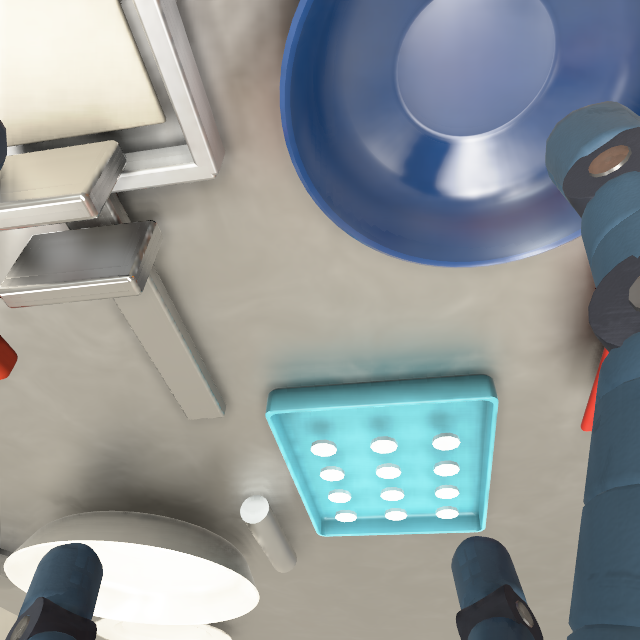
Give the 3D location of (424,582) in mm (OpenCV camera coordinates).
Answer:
(131, 328, 686)

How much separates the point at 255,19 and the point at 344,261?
131mm

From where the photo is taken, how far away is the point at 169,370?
14.53 inches

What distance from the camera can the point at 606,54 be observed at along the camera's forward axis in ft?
0.689

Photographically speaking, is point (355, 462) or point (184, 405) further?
point (355, 462)

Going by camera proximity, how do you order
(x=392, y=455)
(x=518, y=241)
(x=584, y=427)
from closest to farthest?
(x=518, y=241), (x=584, y=427), (x=392, y=455)

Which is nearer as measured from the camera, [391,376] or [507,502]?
[391,376]

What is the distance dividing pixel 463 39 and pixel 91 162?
16.0 cm

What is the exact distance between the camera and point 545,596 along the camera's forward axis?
2.316 ft

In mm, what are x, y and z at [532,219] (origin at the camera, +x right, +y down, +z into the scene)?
(95, -45, 245)

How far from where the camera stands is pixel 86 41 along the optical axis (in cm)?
22.4

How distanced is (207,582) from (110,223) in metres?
0.528

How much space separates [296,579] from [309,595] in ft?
0.209

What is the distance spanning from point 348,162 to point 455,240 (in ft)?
0.198

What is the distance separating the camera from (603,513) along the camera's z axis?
0.169ft

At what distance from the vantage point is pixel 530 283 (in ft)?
1.033

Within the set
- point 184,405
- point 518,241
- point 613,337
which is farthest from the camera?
point 184,405

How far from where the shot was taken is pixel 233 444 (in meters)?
0.460

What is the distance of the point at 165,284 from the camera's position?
327mm

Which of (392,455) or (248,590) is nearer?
(392,455)

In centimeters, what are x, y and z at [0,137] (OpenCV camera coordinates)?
(-5.8, -3.3, 10.0)

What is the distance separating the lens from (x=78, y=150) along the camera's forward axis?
0.243 metres

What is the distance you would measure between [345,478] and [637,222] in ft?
1.448
